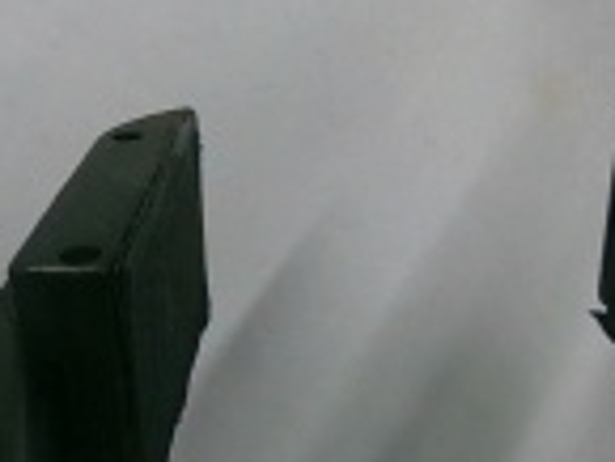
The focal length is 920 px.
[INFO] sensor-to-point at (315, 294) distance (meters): 0.122
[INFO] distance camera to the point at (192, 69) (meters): 0.136
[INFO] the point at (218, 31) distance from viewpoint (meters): 0.140
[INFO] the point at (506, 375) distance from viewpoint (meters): 0.119
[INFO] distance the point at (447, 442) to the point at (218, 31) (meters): 0.069
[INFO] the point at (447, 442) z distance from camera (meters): 0.115
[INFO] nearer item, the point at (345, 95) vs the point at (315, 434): point at (315, 434)
